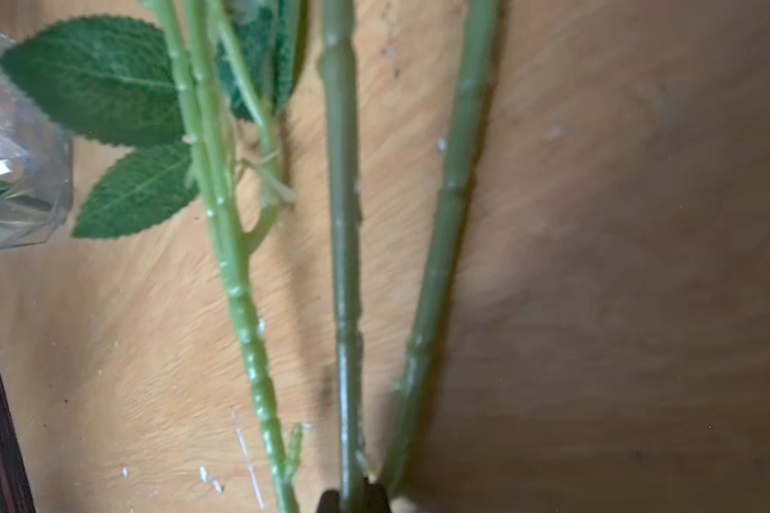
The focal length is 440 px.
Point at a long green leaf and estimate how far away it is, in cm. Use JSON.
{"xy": [91, 71], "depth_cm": 10.0}
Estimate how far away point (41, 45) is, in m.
0.097
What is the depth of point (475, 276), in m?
0.077
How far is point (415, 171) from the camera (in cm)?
8.2
